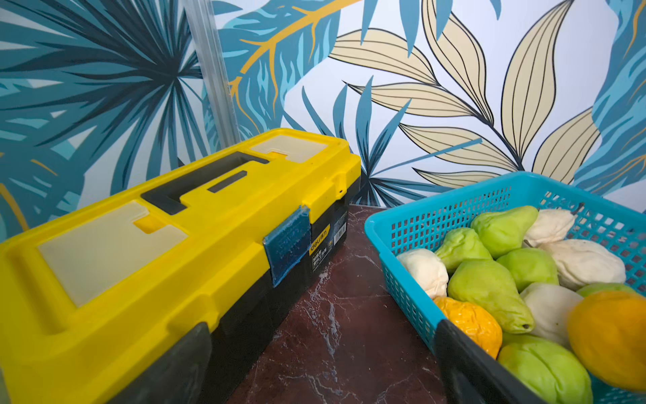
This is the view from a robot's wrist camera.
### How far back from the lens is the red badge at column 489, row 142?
I don't see any red badge in this image.

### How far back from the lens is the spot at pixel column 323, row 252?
The depth is 13.6 in.

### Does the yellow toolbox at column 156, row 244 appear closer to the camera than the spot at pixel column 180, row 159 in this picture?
Yes

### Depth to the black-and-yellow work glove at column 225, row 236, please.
I can't spot any black-and-yellow work glove.

